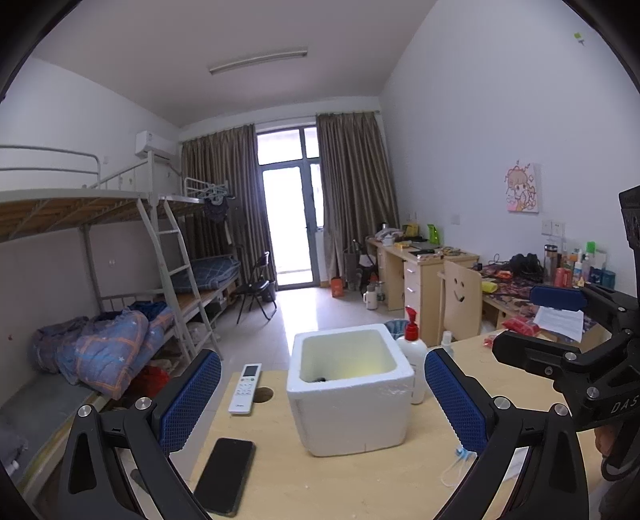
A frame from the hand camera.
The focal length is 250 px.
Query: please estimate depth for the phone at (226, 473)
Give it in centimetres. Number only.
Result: 28.0
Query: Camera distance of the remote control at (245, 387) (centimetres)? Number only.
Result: 50.7
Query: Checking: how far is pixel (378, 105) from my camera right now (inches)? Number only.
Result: 125.9
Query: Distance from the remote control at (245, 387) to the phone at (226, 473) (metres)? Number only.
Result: 0.236
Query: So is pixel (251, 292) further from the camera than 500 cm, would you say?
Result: Nope.
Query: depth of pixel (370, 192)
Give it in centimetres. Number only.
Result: 348.9
